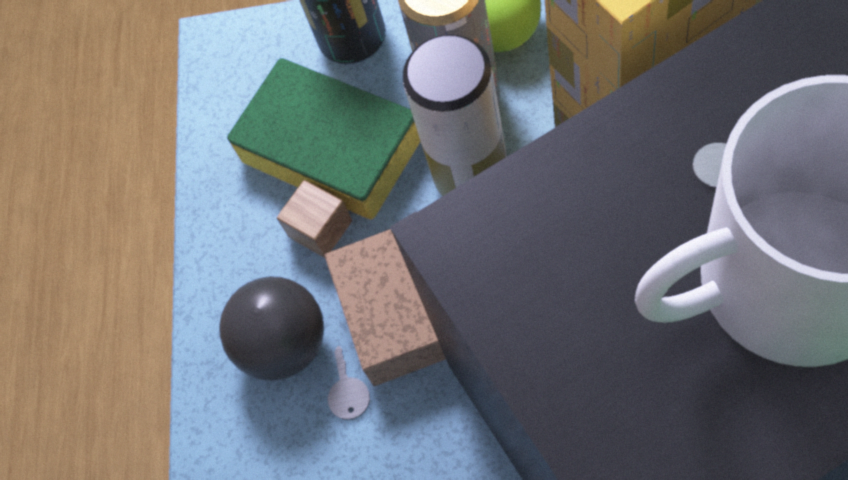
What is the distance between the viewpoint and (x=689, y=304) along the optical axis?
43.6 centimetres

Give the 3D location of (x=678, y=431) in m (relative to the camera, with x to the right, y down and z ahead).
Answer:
(0.105, 0.079, 0.443)

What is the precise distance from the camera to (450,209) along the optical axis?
50.1 cm

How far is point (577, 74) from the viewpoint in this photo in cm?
61.0

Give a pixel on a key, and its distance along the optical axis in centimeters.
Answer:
(347,393), 69.5 centimeters

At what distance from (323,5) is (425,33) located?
0.11 meters

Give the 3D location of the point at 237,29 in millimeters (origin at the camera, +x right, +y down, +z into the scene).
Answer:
(-145, -163, 834)

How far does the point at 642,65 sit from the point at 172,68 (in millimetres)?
1562

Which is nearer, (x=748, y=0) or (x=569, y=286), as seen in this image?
(x=569, y=286)

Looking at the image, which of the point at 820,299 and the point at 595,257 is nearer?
the point at 820,299

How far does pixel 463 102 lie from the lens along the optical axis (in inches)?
24.47

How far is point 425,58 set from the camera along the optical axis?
0.64m

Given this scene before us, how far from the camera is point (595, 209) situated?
19.28 inches

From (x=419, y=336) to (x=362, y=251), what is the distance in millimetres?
71

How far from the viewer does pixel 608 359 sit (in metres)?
0.46

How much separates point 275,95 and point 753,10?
14.05 inches

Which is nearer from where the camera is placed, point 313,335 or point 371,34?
point 313,335

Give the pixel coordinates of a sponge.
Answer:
(325, 136)

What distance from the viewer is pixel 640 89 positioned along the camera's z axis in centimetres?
51.2
